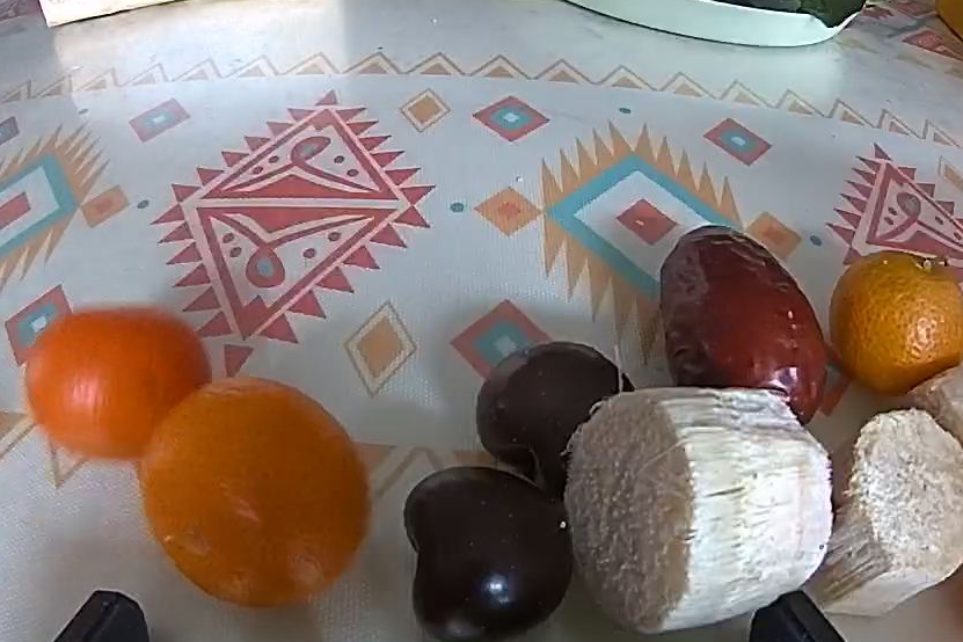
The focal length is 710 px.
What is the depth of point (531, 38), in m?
0.234
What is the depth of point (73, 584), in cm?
11.6
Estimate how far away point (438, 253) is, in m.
0.166
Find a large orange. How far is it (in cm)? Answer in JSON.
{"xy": [256, 484], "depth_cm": 9.3}
